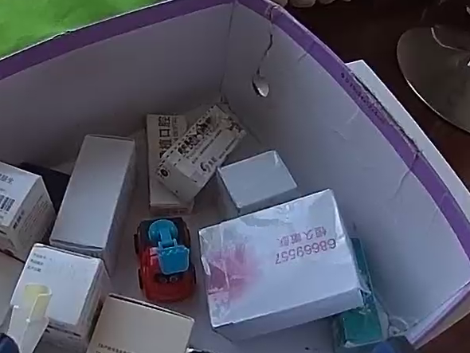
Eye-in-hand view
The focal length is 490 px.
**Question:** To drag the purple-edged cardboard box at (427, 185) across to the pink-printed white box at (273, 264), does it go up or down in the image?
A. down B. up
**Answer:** A

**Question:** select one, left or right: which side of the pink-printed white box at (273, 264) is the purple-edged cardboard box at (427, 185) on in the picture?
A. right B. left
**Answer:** A

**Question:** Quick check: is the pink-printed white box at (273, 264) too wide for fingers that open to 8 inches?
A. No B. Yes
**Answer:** A

